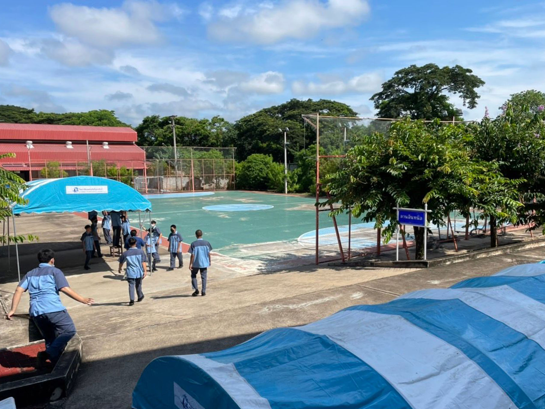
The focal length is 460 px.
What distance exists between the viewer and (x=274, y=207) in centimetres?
3572

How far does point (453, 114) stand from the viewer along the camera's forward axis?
189ft

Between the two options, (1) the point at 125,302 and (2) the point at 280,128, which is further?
(2) the point at 280,128

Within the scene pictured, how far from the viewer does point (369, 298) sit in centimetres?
925

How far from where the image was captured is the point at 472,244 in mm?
17119

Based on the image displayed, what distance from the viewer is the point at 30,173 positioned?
4221cm

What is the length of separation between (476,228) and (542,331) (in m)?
11.3

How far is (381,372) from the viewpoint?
330 cm

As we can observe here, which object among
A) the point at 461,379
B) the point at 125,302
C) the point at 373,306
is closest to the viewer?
the point at 461,379

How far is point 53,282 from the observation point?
257 inches

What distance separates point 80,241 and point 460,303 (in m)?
19.6

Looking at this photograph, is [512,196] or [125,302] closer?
[125,302]

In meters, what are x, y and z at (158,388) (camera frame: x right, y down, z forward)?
(-0.97, 1.56, 3.93)

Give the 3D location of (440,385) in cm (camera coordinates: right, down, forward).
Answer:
(123, 132, 333)

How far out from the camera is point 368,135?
13.3 m

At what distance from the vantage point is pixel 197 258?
1051 centimetres

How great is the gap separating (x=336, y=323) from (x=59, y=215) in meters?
32.3

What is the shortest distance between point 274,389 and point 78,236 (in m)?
21.9

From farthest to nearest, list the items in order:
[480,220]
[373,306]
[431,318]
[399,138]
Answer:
[480,220] → [399,138] → [373,306] → [431,318]

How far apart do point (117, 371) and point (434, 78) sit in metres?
58.9

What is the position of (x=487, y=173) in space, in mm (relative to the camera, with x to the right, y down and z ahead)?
(6089, -893, 12933)

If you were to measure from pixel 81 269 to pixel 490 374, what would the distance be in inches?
560

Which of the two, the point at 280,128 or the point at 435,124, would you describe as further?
the point at 280,128
